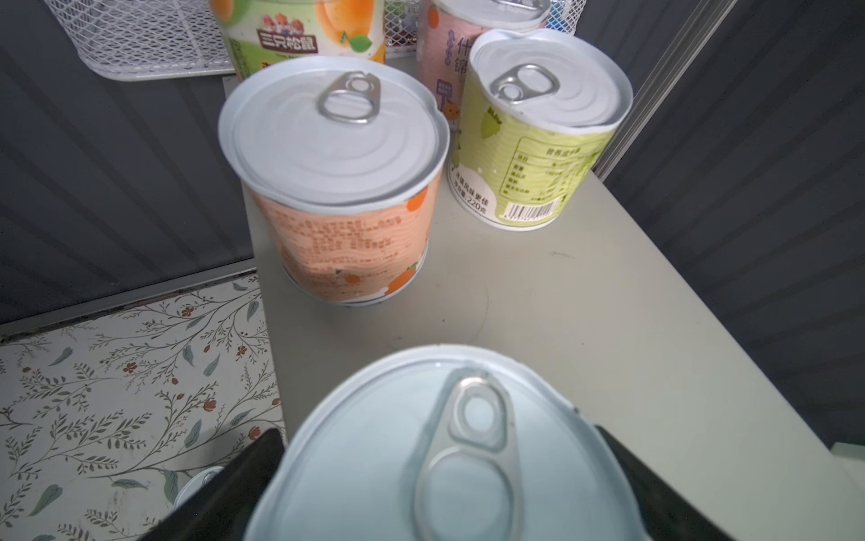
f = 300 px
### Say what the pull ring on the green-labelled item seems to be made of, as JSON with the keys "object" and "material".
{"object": "pull ring", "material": "metal"}

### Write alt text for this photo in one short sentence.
Several pull-tab cans with colourful labels stand on a pale surface, with another can close to the camera.

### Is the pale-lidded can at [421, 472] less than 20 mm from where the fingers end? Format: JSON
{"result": false}

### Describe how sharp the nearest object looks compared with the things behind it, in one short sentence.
The nearest object is soft and blurry, while the things behind it look sharper.

